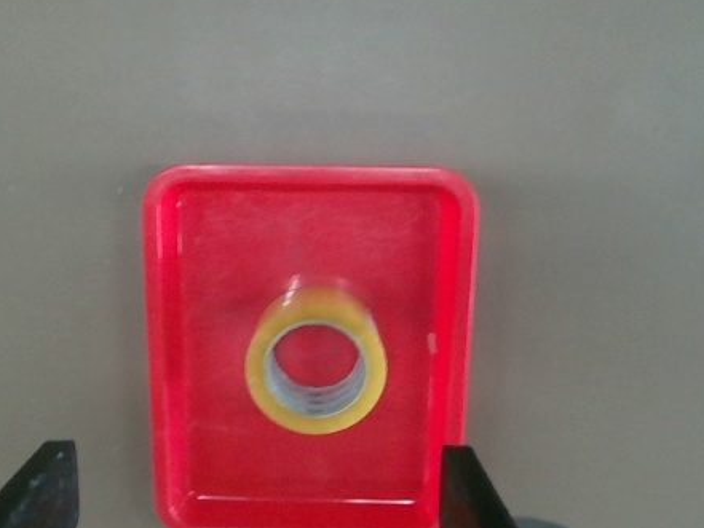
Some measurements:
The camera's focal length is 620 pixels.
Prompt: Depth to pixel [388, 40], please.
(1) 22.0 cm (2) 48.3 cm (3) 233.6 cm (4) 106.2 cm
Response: 2

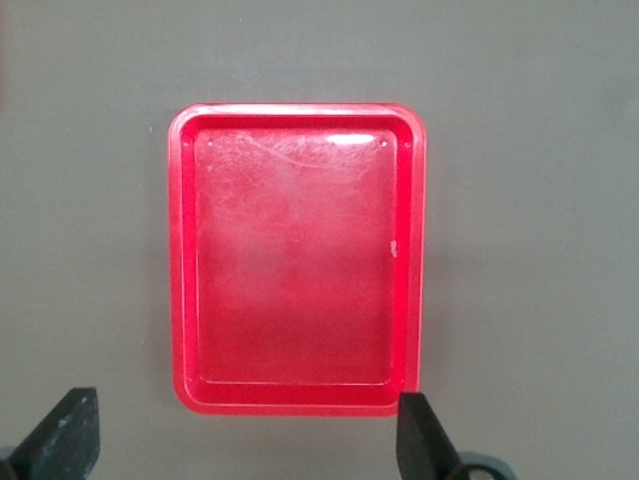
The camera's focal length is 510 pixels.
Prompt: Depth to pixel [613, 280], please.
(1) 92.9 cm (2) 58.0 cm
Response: 2

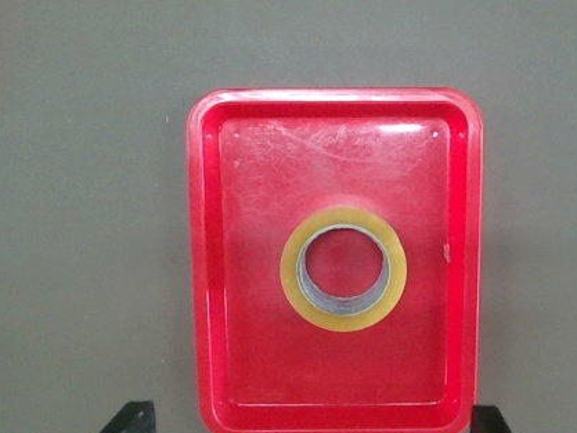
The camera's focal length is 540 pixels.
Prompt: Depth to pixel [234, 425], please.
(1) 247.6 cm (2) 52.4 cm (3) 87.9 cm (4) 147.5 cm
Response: 2

